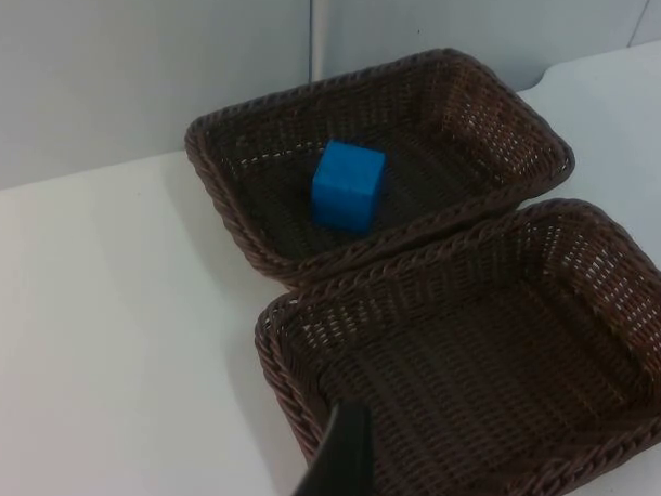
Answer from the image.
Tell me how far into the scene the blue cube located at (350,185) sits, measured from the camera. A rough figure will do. The blue cube located at (350,185) appears at a camera distance of 21in.
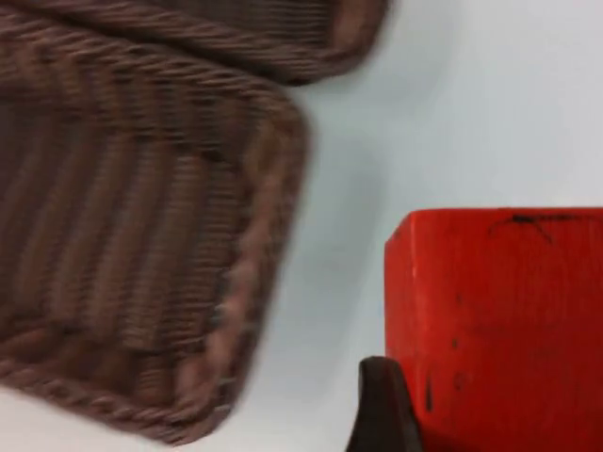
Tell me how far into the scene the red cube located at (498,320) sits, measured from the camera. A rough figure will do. The red cube located at (498,320) appears at a camera distance of 4in.
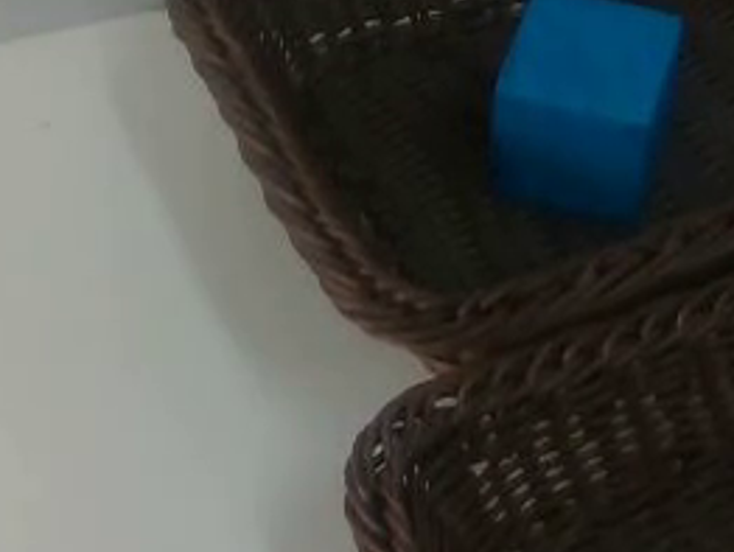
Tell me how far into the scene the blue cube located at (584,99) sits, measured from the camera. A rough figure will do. The blue cube located at (584,99) appears at a camera distance of 21in.
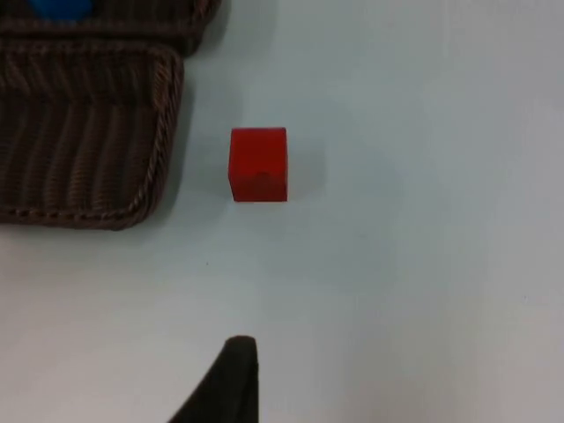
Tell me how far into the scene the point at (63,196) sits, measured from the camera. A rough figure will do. The point at (63,196) appears at a camera distance of 19in.
